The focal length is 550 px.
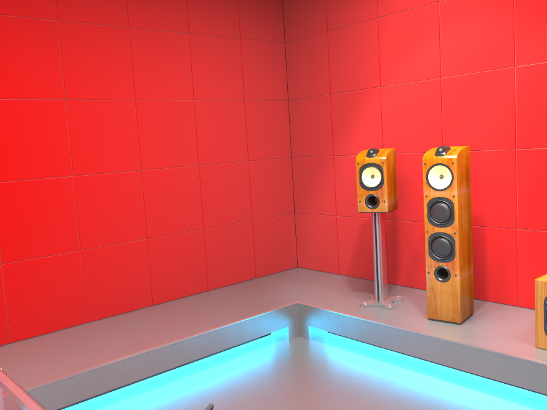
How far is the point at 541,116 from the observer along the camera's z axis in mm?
3316

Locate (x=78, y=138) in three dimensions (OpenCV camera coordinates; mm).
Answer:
(-1293, -439, 3626)

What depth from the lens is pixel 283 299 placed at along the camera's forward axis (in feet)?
13.2

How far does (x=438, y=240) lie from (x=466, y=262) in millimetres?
222

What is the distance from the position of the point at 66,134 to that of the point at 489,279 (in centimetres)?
293

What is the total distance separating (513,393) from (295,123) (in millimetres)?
2776

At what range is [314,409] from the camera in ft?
9.41

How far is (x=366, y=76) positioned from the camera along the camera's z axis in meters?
4.22

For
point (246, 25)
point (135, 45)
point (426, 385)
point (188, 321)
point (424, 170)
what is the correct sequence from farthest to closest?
point (246, 25)
point (135, 45)
point (188, 321)
point (424, 170)
point (426, 385)

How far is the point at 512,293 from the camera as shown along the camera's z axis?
3.58m

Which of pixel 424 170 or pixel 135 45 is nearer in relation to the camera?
pixel 424 170

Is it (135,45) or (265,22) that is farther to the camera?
(265,22)

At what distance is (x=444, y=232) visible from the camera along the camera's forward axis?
3268mm

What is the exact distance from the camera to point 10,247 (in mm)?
3366

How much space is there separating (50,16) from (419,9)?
245 cm

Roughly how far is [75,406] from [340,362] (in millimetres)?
1581

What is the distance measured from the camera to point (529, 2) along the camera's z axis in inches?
130

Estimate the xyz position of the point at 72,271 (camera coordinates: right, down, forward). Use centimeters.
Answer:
(-133, 44, 364)

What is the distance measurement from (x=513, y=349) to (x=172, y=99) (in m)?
2.79

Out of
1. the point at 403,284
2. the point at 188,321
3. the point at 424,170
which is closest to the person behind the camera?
the point at 424,170

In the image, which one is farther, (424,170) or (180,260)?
(180,260)

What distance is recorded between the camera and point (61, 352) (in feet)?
10.4

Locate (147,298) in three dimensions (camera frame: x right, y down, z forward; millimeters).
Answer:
(-923, 686, 4019)
